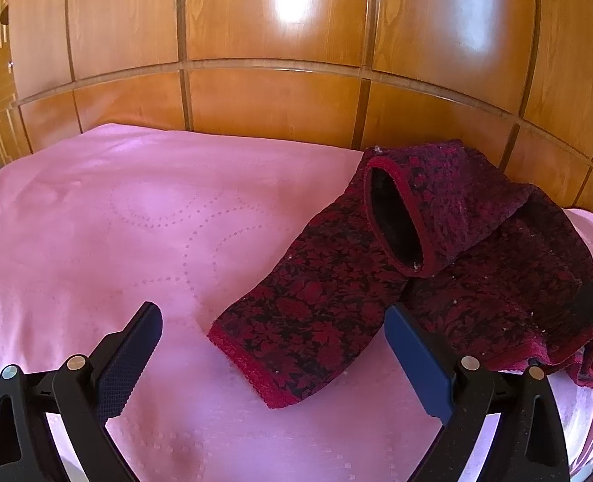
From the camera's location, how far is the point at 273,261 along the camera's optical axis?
256mm

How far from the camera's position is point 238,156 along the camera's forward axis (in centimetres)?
41.3

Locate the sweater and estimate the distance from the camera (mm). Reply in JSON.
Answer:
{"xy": [430, 253], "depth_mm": 164}

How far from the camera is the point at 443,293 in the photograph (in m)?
0.181

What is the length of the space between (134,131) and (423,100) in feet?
2.059

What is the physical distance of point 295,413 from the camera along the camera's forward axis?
0.155 meters

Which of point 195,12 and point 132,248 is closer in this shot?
point 132,248

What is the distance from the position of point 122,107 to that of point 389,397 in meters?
0.765

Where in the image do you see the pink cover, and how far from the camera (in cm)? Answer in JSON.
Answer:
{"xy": [96, 244], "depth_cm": 24.8}

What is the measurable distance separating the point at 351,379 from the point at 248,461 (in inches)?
3.56

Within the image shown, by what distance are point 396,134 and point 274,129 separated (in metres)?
0.255

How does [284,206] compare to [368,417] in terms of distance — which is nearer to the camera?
[368,417]

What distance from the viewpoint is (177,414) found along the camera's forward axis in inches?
5.69

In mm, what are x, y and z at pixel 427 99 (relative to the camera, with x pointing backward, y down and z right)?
(-453, -276, 267)

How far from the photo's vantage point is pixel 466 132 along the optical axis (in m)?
0.477

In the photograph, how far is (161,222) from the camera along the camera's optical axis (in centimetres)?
28.4

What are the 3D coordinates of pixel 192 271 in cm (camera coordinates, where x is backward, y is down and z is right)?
(-23.8, 2.8, -9.4)

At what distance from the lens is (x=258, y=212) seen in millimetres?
308
